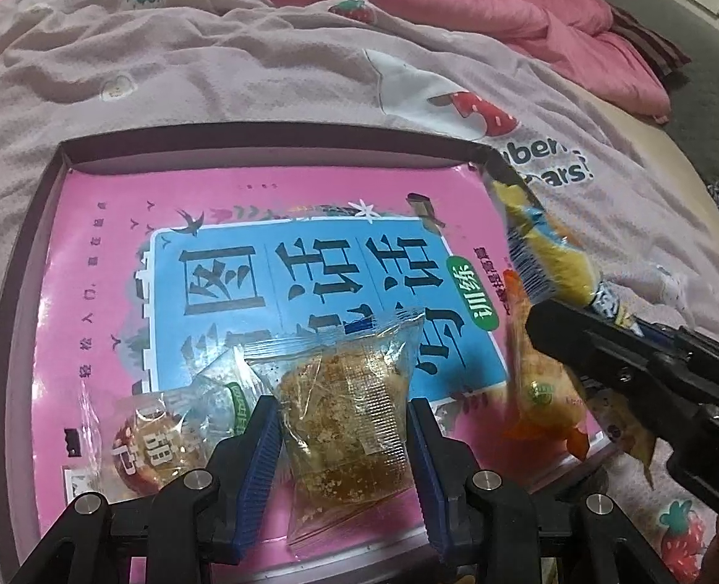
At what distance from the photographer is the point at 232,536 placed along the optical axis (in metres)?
0.061

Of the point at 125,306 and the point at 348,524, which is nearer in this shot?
the point at 348,524

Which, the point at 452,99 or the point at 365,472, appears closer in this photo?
the point at 365,472

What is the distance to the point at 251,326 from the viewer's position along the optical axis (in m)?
0.162

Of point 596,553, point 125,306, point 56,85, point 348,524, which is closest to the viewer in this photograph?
point 596,553

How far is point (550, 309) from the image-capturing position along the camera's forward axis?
11.3 centimetres

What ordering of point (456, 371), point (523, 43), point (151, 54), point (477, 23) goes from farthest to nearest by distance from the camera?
point (523, 43)
point (477, 23)
point (151, 54)
point (456, 371)

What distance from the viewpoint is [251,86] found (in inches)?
10.35

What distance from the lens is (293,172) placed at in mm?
228

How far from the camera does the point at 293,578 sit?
0.103 meters

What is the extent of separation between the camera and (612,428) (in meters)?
0.103

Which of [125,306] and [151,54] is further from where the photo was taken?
[151,54]

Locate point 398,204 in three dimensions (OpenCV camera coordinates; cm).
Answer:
(2.5, -5.6, 23.8)

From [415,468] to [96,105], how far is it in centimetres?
31.8

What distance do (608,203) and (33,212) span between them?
0.434 metres

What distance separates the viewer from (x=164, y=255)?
0.169 meters

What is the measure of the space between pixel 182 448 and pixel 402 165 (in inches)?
8.93

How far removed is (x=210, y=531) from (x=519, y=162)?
1.152 feet

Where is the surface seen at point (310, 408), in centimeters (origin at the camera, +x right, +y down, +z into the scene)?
(-1.4, 3.4, 10.8)

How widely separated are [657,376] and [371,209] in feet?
0.592

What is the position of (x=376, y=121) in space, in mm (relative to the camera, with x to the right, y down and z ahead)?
(14, -139, 290)

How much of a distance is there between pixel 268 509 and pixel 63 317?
122 mm

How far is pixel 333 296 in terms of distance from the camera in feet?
0.600
